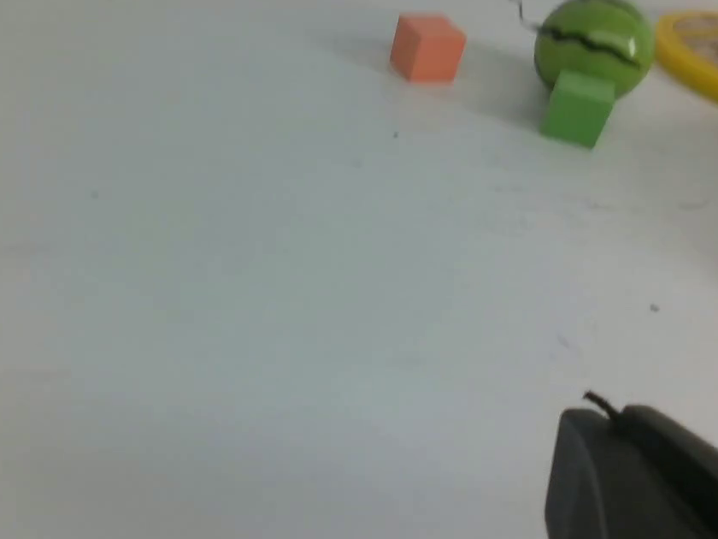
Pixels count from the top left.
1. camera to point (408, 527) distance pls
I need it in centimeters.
As far as I can tell, point (408, 527) is 24.7 cm from the camera.
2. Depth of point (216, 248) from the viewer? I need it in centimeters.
The camera is separated from point (216, 248) by 33.9 cm.
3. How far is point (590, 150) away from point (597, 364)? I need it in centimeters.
Taking depth into account, point (590, 150) and point (597, 364) are 20.5 cm apart.
